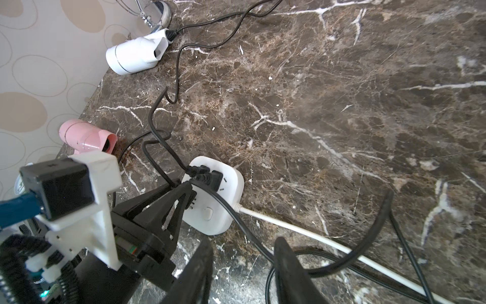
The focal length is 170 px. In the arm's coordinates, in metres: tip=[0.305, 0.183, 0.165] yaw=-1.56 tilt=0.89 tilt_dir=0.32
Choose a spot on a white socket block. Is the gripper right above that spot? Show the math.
White socket block: pixel (208, 217)
Spot straight below the gripper: (283, 233)
Gap right in the image ≈ -0.103 m
Gap up in the image ≈ 0.018 m
Image right, in the arm's axes = (cos(yaw), sin(yaw)) = (cos(-1.56), sin(-1.56)) = (0.011, -1.000)
Image up, in the arm's axes = (-sin(yaw), cos(yaw)) = (1.000, 0.011)
Move = gap right × image right + gap up × image up = -0.103 × (0.011, -1.000) + 0.018 × (1.000, 0.011) = (0.017, 0.103) m
New position = tip + move = (0.305, 0.183) + (0.017, 0.103) = (0.322, 0.286) m
Length of the move = √(0.017² + 0.103²) = 0.104 m
Lined up (within 0.02 m)? 0.104 ≥ 0.02, so no
